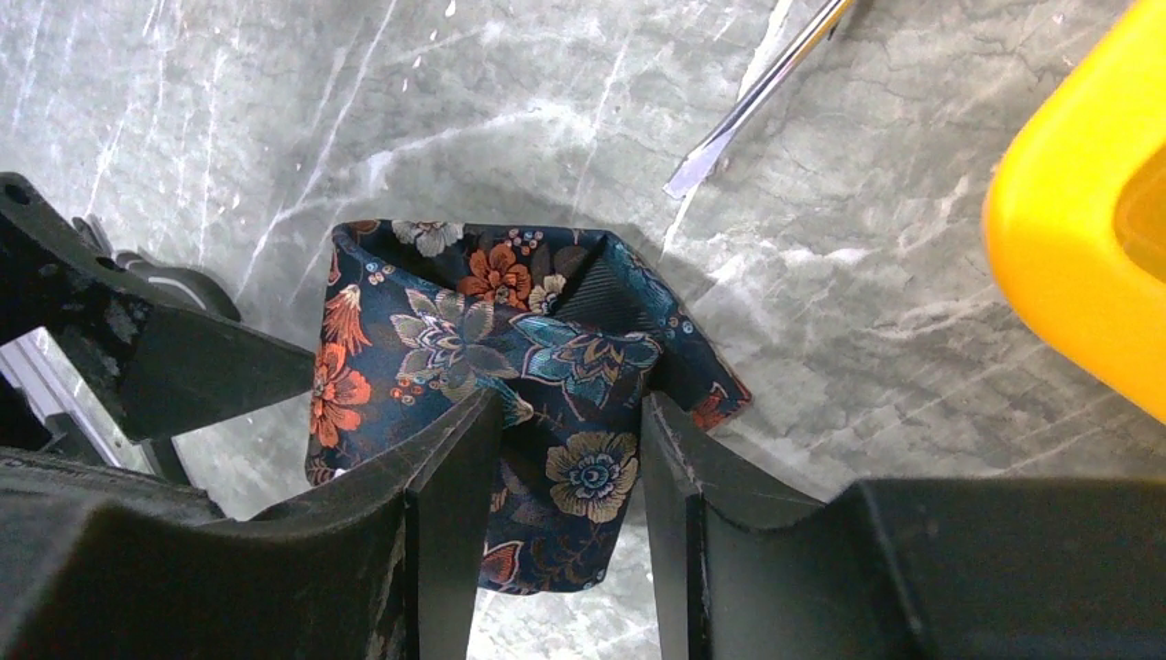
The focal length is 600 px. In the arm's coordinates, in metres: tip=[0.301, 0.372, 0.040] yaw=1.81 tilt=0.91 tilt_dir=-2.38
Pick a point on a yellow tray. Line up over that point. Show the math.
Yellow tray: pixel (1074, 206)
Spot straight below the gripper: (570, 402)
Error right in the picture ≈ 0.093 m
Error up in the picture ≈ 0.042 m
Picture right, in the arm's axes = (cos(yaw), sin(yaw)) = (cos(1.81), sin(1.81)) = (-0.237, 0.972)
Picture up, in the arm's axes = (-sin(yaw), cos(yaw)) = (-0.972, -0.237)
Move = error right * picture right + error up * picture up = 0.093 * (-0.237, 0.972) + 0.042 * (-0.972, -0.237) = (-0.063, 0.080) m
Goal = tip + move = (0.301, 0.372) + (-0.063, 0.080) = (0.238, 0.452) m
Distance to move = sqrt((-0.063)^2 + 0.080^2) = 0.102 m
Lined up before the move (within 0.02 m)? 0.102 >= 0.02, so no
